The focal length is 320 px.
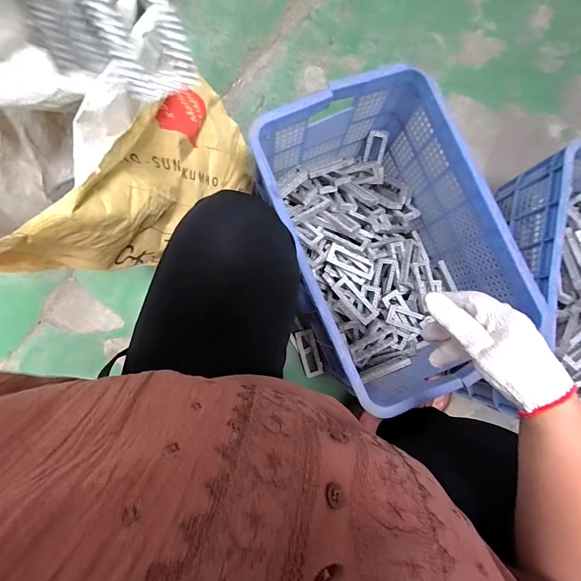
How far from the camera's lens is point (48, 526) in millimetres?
109

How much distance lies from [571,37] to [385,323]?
1022 millimetres

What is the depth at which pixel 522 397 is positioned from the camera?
28.4 cm

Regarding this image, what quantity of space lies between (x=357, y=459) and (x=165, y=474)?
0.120 meters

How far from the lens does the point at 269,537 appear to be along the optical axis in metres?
0.146

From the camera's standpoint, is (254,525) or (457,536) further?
(457,536)

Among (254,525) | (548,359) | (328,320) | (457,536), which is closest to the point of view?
(254,525)

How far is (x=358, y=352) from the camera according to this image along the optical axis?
2.260 ft

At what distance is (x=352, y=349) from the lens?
26.70 inches

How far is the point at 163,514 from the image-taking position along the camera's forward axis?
5.09 inches

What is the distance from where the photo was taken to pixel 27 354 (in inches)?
28.26

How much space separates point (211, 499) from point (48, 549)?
5.9cm

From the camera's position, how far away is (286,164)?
27.27 inches

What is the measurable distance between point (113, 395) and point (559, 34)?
4.701 ft

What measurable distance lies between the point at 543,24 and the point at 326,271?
94.3 cm

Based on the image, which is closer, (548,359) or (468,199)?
(548,359)

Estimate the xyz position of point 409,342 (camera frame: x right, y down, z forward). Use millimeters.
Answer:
(260, 114, 694)

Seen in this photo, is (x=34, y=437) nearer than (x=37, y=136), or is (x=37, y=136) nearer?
(x=34, y=437)

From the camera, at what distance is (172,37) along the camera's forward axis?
0.194 metres

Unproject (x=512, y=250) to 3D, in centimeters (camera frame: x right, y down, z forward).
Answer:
(36.1, -6.6, 51.7)

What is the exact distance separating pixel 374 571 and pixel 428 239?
687mm

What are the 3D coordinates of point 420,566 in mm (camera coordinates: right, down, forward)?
(66, 141, 162)

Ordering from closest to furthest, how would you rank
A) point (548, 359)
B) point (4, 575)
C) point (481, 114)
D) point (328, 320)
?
point (4, 575) < point (548, 359) < point (328, 320) < point (481, 114)
